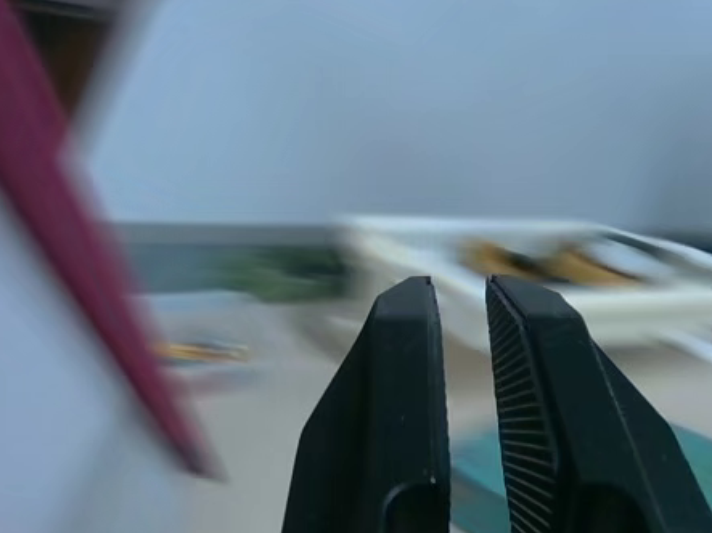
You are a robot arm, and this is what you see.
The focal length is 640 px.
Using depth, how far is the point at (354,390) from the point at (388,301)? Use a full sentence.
The point at (388,301) lies at a distance from the point at (354,390) of about 15 mm.
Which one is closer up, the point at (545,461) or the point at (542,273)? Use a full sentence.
Looking at the point at (545,461) and the point at (542,273), the camera sits closer to the point at (545,461).
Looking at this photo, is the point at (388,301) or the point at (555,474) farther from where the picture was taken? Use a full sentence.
Comparing the point at (555,474) and the point at (388,301), the more distant object is the point at (388,301).
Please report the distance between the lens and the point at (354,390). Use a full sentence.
Along the camera's viewing axis, the point at (354,390) is 72 mm out.
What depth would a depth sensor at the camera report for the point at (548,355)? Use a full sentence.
The estimated depth of the point at (548,355) from the camera is 70 mm.
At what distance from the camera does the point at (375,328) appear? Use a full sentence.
Looking through the camera, the point at (375,328) is about 76 mm away.
